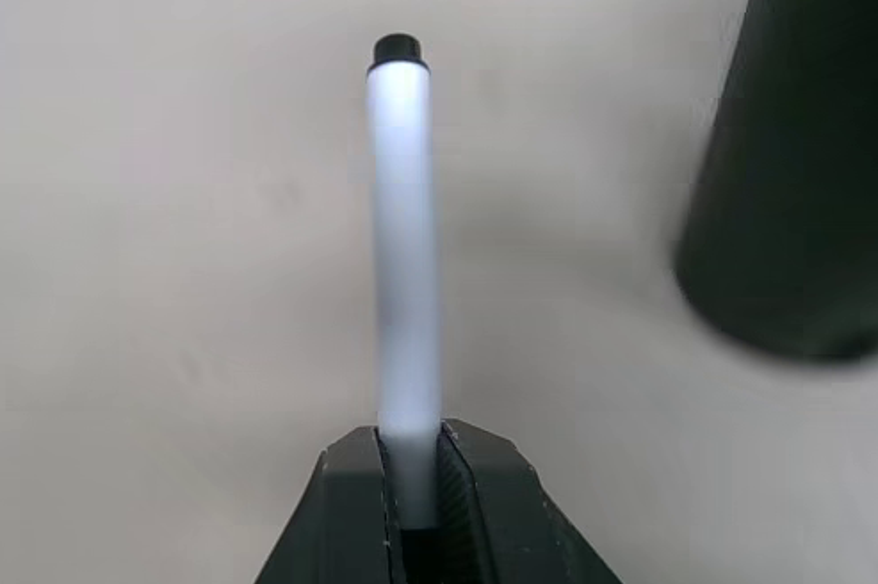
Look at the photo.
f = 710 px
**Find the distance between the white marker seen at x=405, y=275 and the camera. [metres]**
0.090 m

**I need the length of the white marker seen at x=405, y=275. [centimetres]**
6.4 cm

